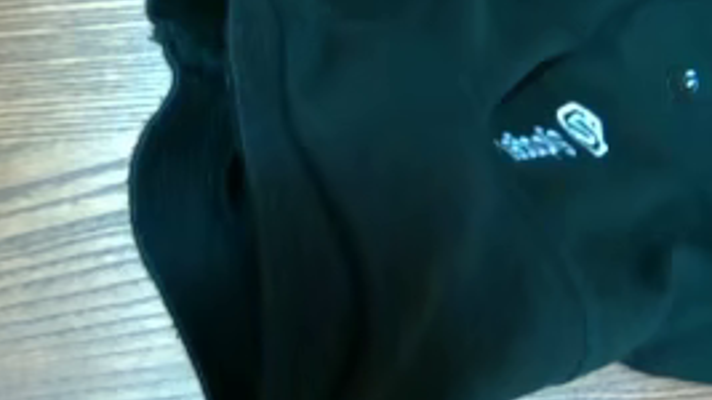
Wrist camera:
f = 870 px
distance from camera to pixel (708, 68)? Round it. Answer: The camera is separated from pixel (708, 68) by 35 centimetres.
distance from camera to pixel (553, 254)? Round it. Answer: The camera is separated from pixel (553, 254) by 33 centimetres.
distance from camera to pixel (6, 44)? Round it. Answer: The camera is separated from pixel (6, 44) by 36 centimetres.
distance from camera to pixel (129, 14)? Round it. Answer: The camera is separated from pixel (129, 14) by 36 centimetres.
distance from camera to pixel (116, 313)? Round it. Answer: The camera is separated from pixel (116, 313) by 37 centimetres.
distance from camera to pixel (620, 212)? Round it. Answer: The camera is separated from pixel (620, 212) by 34 centimetres.
